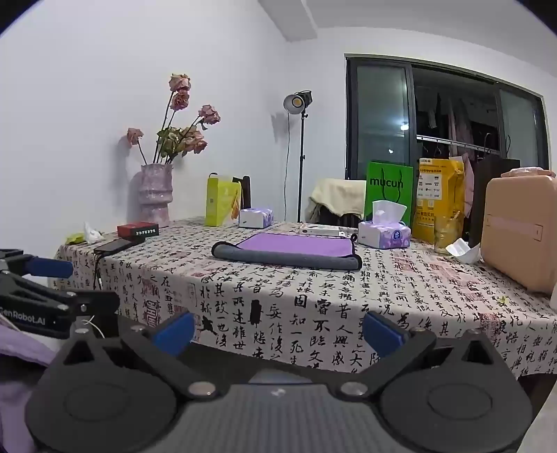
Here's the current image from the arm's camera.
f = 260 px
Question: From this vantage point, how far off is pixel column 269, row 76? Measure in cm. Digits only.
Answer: 182.9

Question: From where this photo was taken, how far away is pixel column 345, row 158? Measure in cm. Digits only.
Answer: 223.9

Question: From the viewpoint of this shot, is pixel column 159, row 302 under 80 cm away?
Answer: yes

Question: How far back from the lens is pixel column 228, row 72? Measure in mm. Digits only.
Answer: 1319

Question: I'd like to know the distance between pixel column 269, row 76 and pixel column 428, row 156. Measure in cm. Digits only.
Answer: 214.6

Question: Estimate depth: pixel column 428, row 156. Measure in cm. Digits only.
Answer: 269.7

